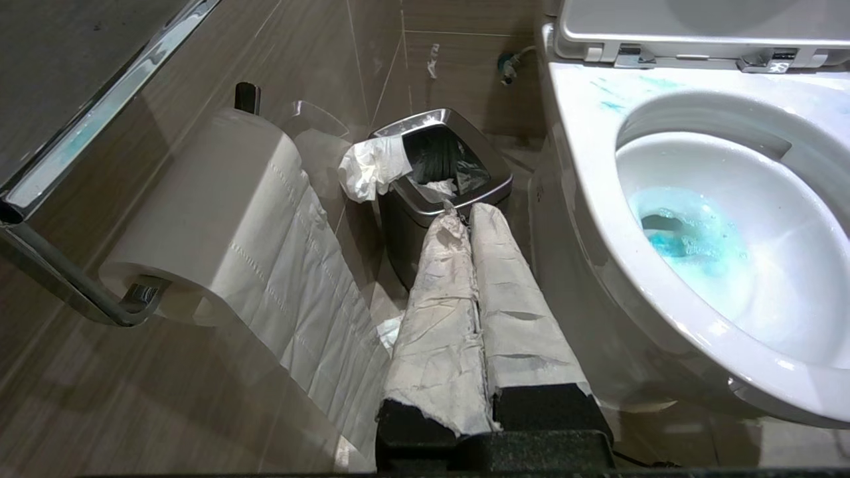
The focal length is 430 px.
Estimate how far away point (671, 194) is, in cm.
66.8
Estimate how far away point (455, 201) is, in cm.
64.5
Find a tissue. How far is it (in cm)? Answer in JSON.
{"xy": [373, 164], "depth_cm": 66.9}
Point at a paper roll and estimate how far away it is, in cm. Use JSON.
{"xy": [228, 234], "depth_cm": 20.2}
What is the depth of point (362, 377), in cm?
43.9
